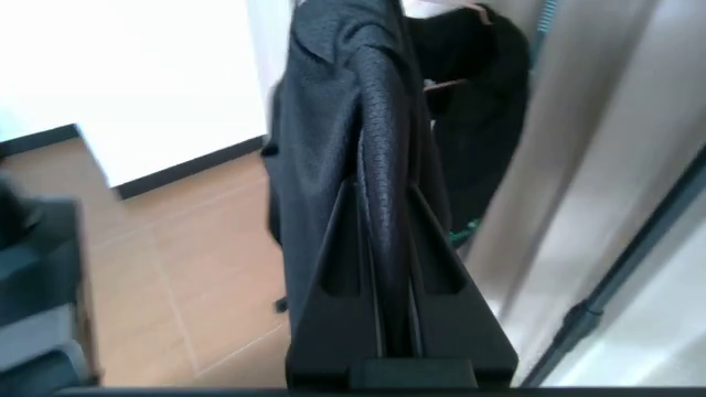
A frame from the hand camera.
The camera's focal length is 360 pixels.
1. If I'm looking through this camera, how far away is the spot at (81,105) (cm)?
138.5
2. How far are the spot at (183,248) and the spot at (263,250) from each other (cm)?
32.4
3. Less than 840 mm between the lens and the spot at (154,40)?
No
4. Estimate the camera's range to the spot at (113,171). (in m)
1.576
